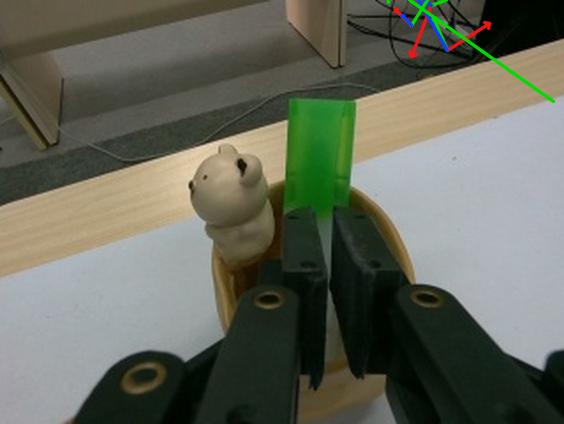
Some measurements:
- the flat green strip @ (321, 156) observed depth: 13.4 centimeters.
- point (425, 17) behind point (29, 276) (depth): 162.0 centimeters.
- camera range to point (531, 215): 22.6 centimeters.
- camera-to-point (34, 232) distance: 28.7 centimeters.
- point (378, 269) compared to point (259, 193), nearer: Point (378, 269).
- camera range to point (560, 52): 38.5 centimeters.
